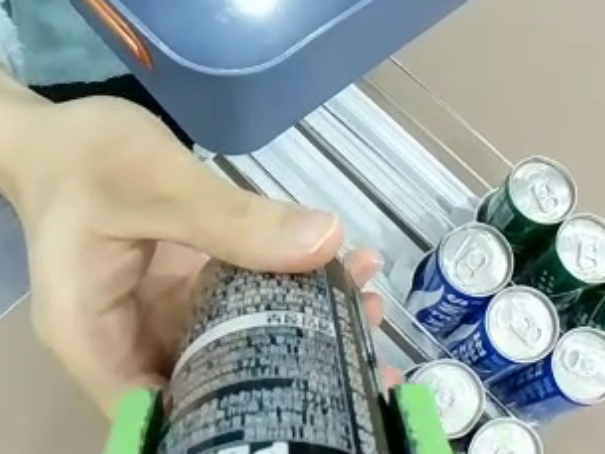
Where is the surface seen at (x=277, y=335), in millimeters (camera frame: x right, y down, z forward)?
(-5, 21, 138)

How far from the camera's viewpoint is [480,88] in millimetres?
676

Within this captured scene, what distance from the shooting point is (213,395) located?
12.3 cm

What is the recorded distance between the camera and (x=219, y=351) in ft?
0.449

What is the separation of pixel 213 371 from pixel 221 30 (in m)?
0.334

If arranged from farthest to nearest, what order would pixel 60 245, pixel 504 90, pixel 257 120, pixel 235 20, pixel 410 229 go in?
pixel 504 90 > pixel 410 229 > pixel 235 20 > pixel 257 120 > pixel 60 245

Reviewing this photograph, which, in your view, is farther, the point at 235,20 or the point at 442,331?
the point at 442,331

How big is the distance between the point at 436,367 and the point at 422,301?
3.18 inches

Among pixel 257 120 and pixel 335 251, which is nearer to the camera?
pixel 335 251

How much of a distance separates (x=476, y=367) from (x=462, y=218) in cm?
17.0

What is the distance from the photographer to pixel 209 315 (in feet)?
0.516

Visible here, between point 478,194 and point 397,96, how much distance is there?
0.121m

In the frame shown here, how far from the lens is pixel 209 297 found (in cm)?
17.1

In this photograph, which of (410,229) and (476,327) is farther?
(410,229)

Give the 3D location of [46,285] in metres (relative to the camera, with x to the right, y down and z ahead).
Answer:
(-0.074, 0.017, 0.198)

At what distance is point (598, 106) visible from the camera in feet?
2.227

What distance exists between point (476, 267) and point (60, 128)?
0.323 meters

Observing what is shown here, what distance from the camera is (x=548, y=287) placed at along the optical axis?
49.7cm

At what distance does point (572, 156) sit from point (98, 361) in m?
0.569

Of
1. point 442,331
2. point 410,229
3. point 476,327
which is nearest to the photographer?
point 476,327

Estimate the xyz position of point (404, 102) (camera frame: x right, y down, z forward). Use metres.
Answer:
(0.097, -0.117, 0.665)

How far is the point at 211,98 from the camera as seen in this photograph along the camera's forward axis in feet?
1.105

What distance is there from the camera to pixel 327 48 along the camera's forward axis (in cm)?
34.8
